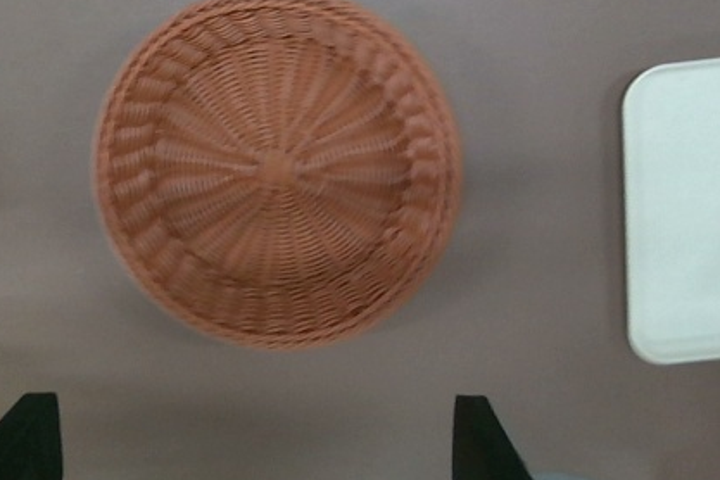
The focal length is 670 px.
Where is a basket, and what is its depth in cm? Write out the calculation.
Position in the image: (278, 151)
Opposite edges: (95, 167), (460, 167)
Apparent span = 460 − 95 = 365 px
Real span ≈ 29.0 cm
Distance from the camera = focal length × real span / apparent span = 670 × 29.0 / 365 = 53.2 cm
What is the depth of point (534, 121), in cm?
57.1
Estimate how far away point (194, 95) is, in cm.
56.7
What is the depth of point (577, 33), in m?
0.56
